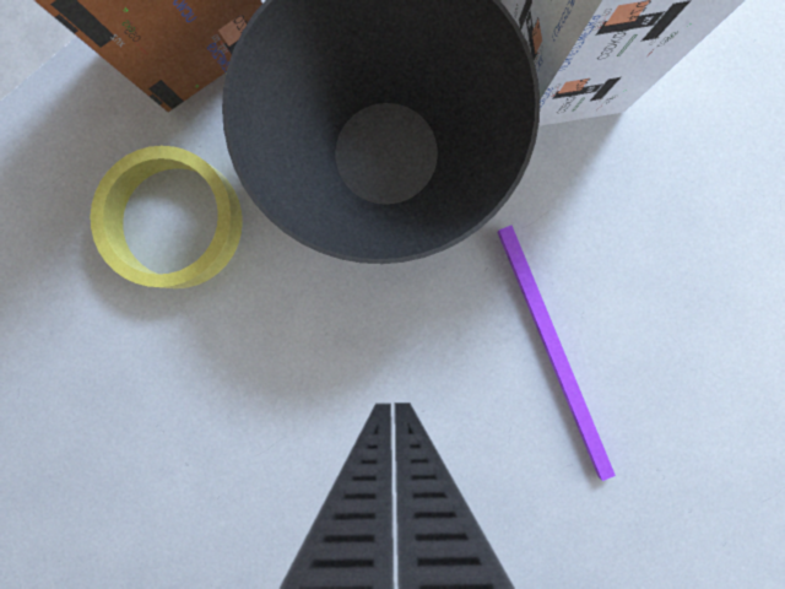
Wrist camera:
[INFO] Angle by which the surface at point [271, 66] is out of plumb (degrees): 27°
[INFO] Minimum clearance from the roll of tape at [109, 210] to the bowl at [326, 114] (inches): 2 inches
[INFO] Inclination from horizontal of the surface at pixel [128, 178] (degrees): 89°
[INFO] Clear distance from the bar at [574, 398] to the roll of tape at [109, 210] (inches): 7 inches
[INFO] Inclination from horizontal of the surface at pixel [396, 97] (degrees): 56°
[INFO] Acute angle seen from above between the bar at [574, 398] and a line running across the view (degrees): 68°
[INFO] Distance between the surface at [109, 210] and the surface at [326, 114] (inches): 6 inches
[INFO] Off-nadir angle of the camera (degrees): 3°
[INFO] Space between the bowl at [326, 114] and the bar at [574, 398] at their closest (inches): 2 inches
